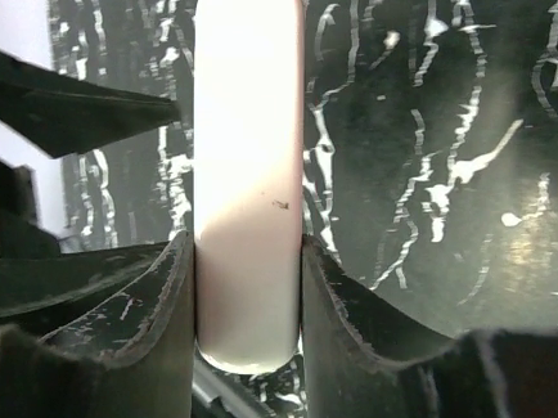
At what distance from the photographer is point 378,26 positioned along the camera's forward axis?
222mm

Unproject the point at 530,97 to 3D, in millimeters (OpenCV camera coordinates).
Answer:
(92, -41, 185)

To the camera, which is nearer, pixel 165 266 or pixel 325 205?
pixel 165 266

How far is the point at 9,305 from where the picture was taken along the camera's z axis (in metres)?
0.17

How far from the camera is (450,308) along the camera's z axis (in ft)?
0.76

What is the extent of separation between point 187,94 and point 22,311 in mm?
209

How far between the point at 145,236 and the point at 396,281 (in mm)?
256

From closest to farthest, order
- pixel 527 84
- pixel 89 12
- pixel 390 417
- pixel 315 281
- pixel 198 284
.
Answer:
pixel 390 417 → pixel 315 281 → pixel 198 284 → pixel 527 84 → pixel 89 12

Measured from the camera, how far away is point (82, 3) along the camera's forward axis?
42.7cm

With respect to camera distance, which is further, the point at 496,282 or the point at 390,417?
the point at 496,282

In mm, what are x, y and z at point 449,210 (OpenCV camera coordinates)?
(73, 0, 220)

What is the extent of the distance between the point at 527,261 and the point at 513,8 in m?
0.10

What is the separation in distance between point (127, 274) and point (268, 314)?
0.307 ft

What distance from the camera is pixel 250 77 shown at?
12.0 centimetres

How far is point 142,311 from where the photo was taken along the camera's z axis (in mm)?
88

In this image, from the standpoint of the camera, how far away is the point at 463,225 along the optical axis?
8.55 inches

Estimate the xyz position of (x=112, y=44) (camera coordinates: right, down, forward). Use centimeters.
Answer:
(-13.8, -13.6, 40.4)

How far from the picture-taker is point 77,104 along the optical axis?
0.23m

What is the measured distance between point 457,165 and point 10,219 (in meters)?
0.20

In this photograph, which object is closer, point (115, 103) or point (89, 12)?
point (115, 103)

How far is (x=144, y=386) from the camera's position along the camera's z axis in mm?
75

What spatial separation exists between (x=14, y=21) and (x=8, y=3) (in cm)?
1.8

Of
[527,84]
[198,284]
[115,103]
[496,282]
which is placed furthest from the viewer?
[115,103]
